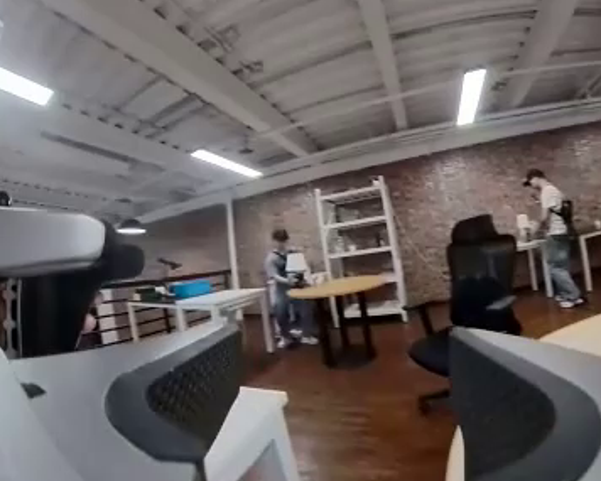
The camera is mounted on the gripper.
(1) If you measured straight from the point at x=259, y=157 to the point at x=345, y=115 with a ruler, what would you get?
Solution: I'd say 1917 millimetres.
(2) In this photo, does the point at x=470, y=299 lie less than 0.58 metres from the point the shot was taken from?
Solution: no
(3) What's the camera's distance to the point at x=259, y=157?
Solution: The camera is 4645 millimetres from the point at x=259, y=157.
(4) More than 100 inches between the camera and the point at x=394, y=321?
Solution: yes
